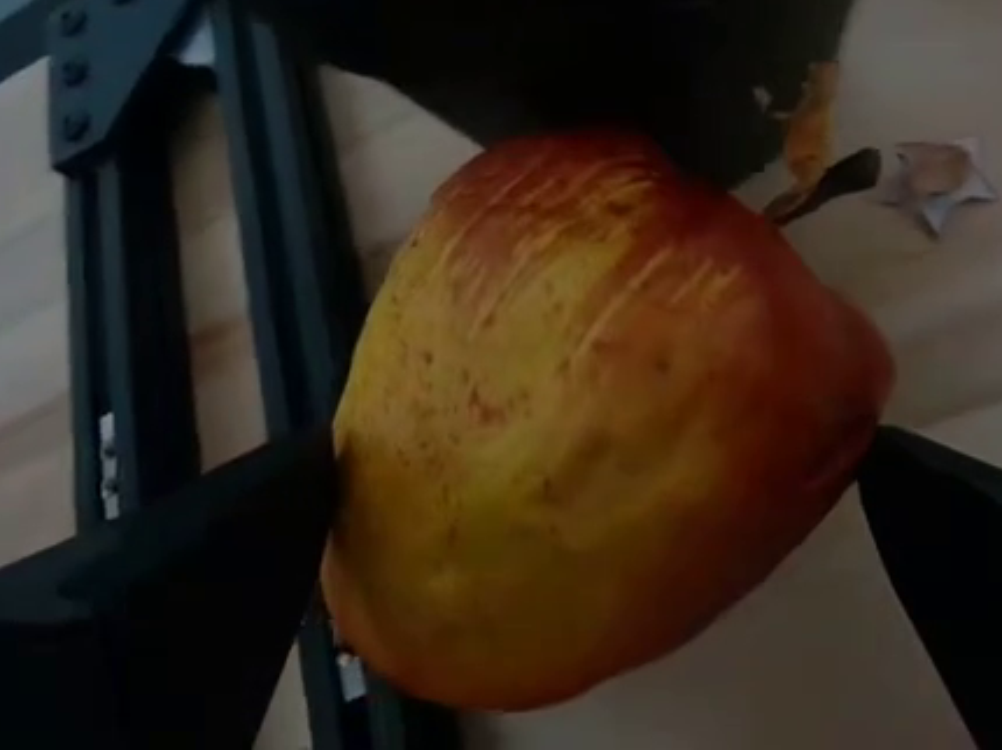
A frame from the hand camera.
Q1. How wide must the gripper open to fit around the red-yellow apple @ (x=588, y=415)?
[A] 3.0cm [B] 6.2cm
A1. B

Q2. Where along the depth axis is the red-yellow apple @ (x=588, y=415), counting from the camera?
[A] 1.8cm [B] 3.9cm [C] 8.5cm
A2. C

